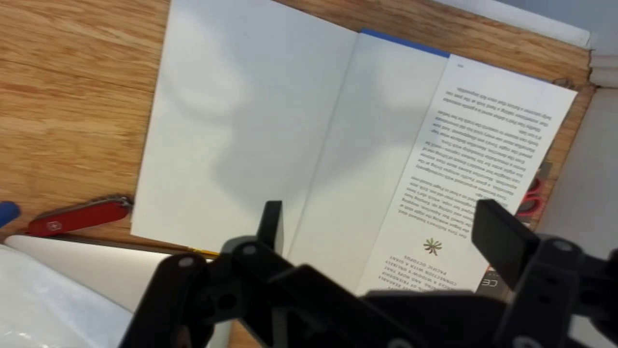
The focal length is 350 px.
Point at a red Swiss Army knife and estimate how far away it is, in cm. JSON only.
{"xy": [79, 219], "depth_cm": 33.2}
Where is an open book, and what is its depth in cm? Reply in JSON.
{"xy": [347, 154], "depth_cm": 33.7}
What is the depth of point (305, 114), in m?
0.334
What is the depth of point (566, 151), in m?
0.393
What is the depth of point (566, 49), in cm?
35.8
